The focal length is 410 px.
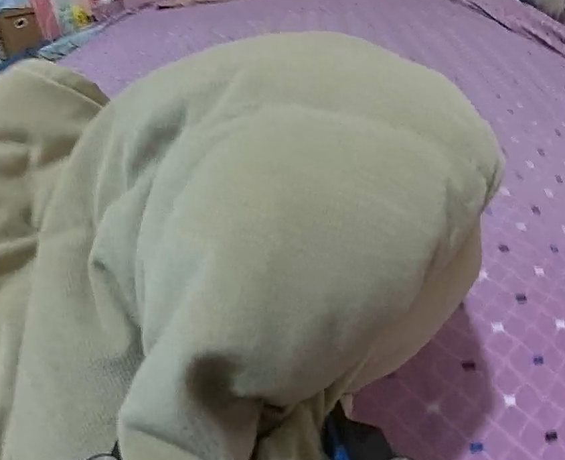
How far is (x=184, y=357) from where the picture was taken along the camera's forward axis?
2.63 inches

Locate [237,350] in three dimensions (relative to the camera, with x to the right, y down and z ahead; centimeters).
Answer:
(-0.8, 2.0, 6.8)

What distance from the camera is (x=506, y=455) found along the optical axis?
0.179 metres

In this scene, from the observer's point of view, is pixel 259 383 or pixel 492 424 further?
pixel 492 424

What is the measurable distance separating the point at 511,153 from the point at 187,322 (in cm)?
43.5

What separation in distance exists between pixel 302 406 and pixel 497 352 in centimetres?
19.9

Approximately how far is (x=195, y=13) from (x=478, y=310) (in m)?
1.283

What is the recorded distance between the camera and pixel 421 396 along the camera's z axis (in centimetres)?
21.6

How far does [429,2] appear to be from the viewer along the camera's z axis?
1.033 meters

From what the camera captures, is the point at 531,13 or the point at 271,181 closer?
the point at 271,181

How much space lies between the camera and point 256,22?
3.096 ft

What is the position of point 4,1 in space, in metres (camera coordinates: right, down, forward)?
(-1.535, -1.392, 1.711)

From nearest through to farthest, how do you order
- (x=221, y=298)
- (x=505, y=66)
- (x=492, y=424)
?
(x=221, y=298) < (x=492, y=424) < (x=505, y=66)

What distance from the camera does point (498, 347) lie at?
0.232 m

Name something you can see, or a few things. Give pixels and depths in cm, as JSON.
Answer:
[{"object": "garment", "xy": [181, 243], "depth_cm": 7.5}]

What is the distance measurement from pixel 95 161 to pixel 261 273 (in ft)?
0.250

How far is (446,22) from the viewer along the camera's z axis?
2.756 feet

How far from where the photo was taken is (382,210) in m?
0.073
